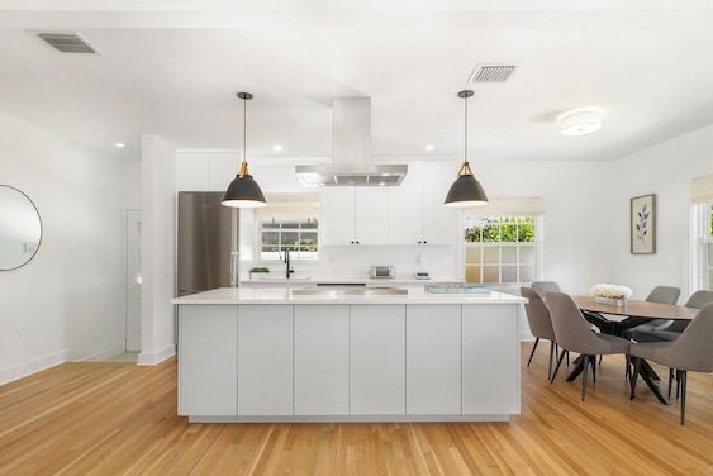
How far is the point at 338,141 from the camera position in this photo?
10.8ft

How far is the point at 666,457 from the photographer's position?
7.45 ft

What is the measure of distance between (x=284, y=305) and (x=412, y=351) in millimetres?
993

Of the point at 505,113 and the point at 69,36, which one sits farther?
the point at 505,113

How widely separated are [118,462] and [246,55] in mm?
2708

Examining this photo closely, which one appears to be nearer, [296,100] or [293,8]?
[293,8]

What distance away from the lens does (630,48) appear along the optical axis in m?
2.55

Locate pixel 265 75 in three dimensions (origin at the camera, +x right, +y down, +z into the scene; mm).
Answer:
(-694, -1230, 2846)

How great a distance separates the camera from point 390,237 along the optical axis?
517 cm

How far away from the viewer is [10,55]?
2512 millimetres

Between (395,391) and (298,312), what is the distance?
3.01 ft

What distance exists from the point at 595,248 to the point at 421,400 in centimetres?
419

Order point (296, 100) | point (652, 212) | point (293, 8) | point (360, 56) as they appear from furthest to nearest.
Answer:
point (652, 212), point (296, 100), point (360, 56), point (293, 8)

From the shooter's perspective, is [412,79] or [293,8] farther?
[412,79]

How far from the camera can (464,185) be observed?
10.3ft

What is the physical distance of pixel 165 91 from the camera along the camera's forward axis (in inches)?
122

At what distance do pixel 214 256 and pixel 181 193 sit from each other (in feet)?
3.01

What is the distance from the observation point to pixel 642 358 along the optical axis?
10.7 feet

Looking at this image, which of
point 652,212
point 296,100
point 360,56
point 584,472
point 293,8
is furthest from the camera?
point 652,212

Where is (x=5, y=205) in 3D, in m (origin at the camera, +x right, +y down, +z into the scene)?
(-3.38, -0.31, 3.49)

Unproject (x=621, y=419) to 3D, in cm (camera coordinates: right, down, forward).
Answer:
(198, 136, 280)

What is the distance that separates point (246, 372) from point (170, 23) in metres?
2.19

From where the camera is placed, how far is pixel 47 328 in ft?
13.0
